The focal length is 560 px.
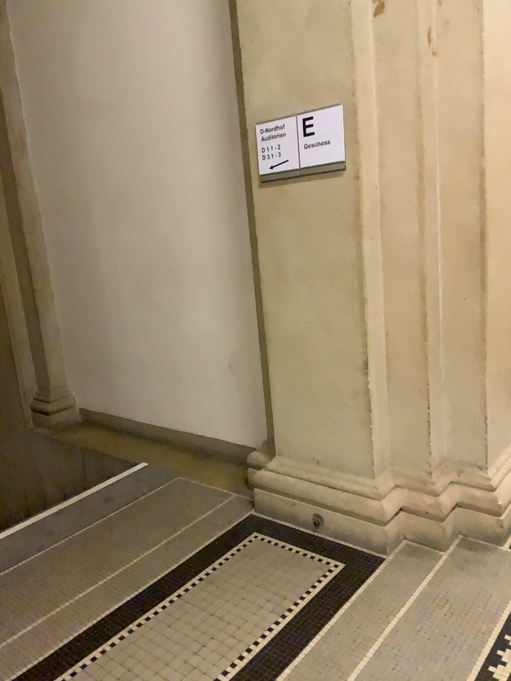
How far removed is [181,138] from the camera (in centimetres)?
316

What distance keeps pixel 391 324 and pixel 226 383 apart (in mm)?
1251

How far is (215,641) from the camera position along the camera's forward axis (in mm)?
1960

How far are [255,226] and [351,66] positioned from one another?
0.77 meters

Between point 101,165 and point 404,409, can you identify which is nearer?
point 404,409

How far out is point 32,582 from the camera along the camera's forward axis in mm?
2379

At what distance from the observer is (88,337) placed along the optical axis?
4160mm

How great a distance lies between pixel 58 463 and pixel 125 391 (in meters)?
0.89

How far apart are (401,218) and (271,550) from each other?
152 cm

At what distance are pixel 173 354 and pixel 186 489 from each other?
0.88 meters

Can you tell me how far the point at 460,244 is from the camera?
2.28m

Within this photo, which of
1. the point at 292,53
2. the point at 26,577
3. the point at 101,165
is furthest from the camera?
the point at 101,165

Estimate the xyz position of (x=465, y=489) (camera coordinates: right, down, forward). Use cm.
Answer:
(91, 67, 243)

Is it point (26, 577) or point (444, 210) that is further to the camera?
point (26, 577)

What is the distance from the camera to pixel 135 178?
3.46 m

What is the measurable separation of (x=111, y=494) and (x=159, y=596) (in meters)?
0.97

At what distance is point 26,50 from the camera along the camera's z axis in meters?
3.85

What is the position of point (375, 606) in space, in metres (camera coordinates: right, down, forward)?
(0.44, 0.99, 2.05)

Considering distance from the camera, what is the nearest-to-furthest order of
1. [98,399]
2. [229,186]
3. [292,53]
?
[292,53] < [229,186] < [98,399]

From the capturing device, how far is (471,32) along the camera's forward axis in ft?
7.09

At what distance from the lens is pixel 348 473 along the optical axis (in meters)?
2.53

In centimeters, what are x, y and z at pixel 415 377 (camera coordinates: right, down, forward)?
(68, 19, 238)

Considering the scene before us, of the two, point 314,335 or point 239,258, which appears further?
point 239,258
